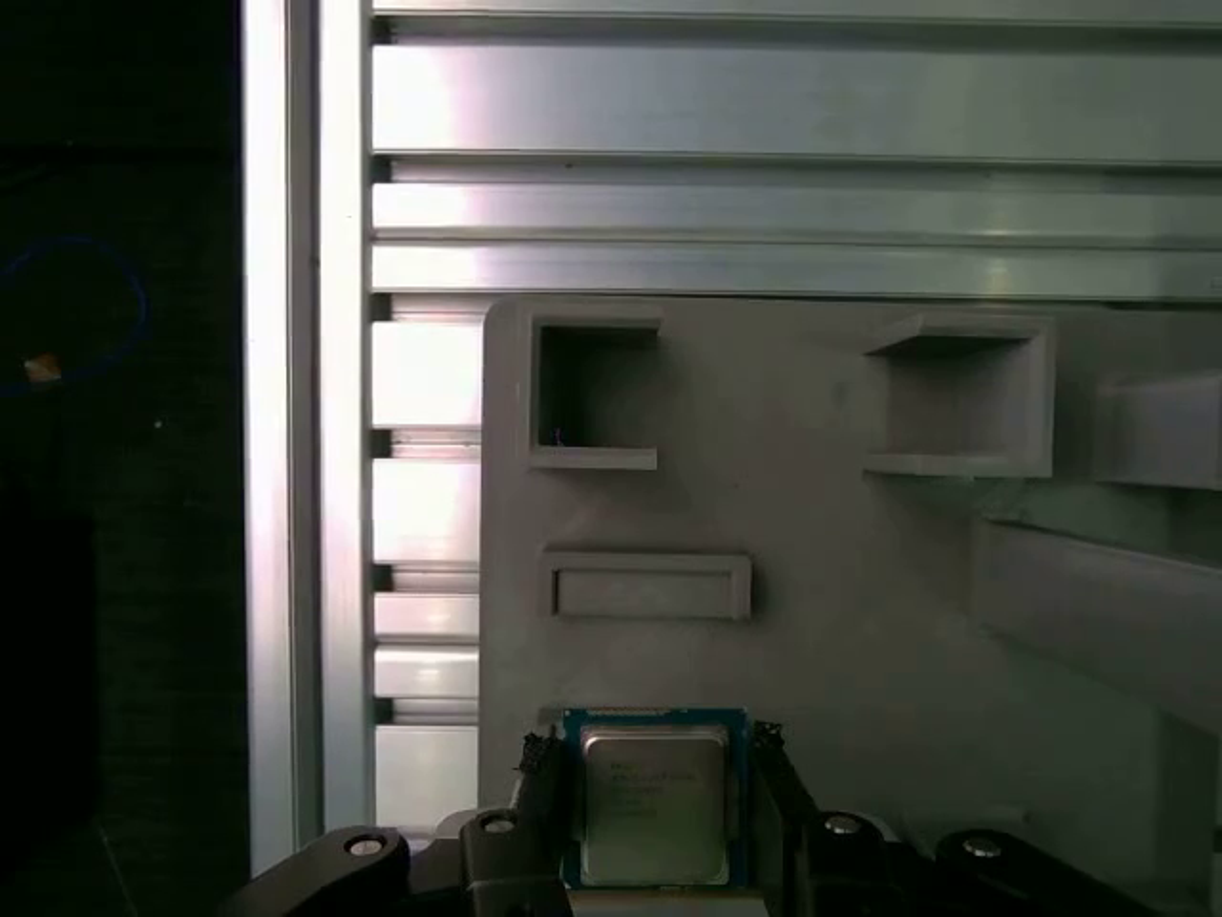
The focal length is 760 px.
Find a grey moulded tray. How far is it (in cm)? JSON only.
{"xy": [969, 377], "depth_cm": 20.6}
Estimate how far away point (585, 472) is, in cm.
21.6
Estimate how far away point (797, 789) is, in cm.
12.4
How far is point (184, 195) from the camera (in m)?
1.04
